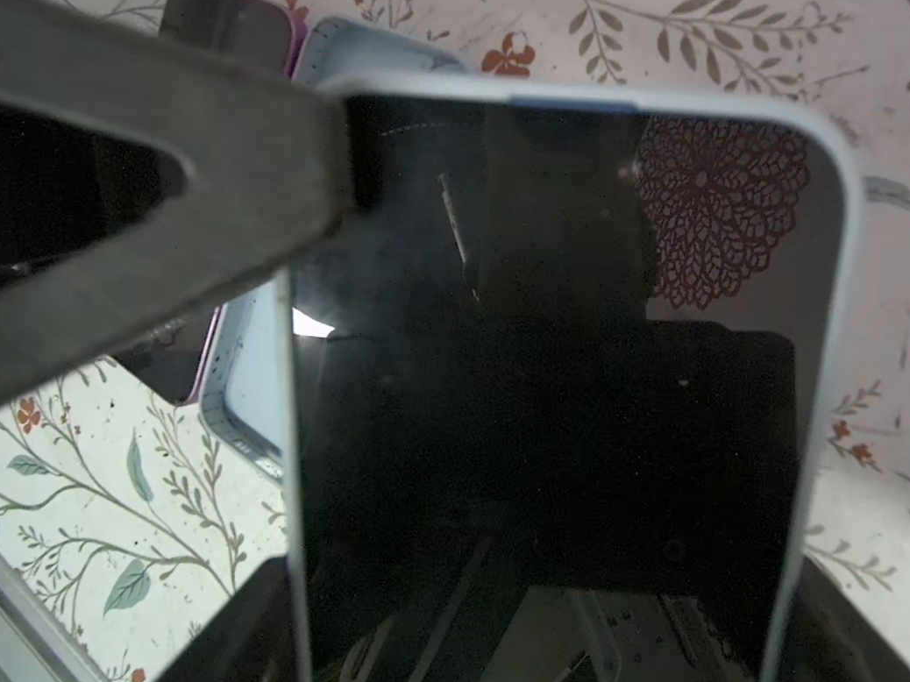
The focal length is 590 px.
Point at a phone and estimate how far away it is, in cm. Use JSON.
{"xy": [552, 443], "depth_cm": 7.7}
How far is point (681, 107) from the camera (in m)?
0.069
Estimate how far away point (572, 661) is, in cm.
8.3
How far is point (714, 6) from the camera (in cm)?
16.3
